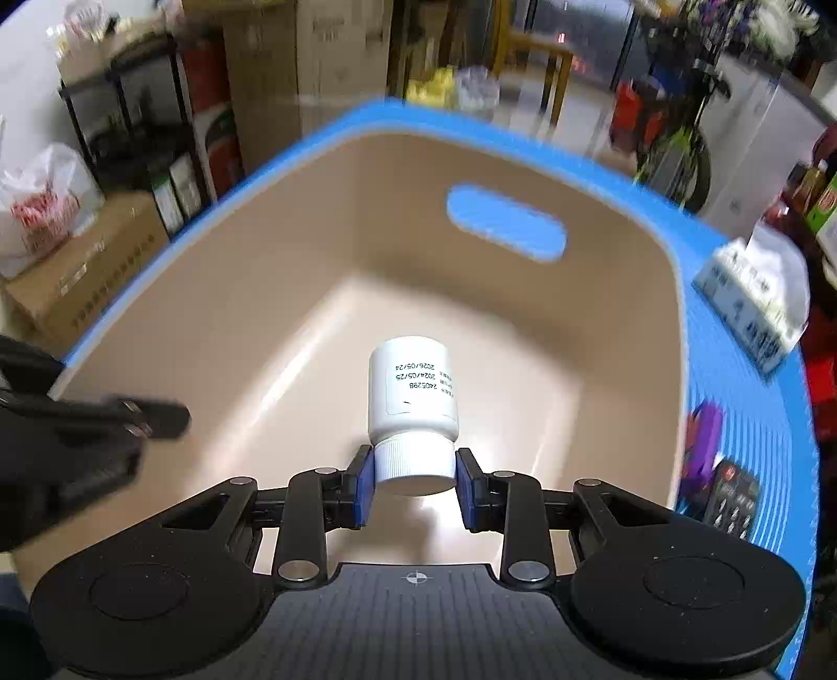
The depth of the white pill bottle at 414,421 relative to the beige bin at 260,322, from the camera's perspective: closer.
In image terms, the vertical direction the dark remote at 733,494 must move to reach the tissue pack at 742,293 is up.
In image terms, the vertical direction the white pill bottle at 414,421 must move to reach the tissue pack at 742,293 is up.
If the dark remote at 733,494 were picked up and set down at the white pill bottle at 414,421, it would have traveled across the image to the left.
versus the tissue pack at 742,293, the white pill bottle at 414,421 in camera depth: closer
From the dark remote at 733,494, the spot where the beige bin at 260,322 is lies, in the camera's frame, 30.0 centimetres to the left, 11.0 centimetres up and 2.7 centimetres forward.
Centring the tissue pack at 742,293 horizontally in the photo means moving it to the left.
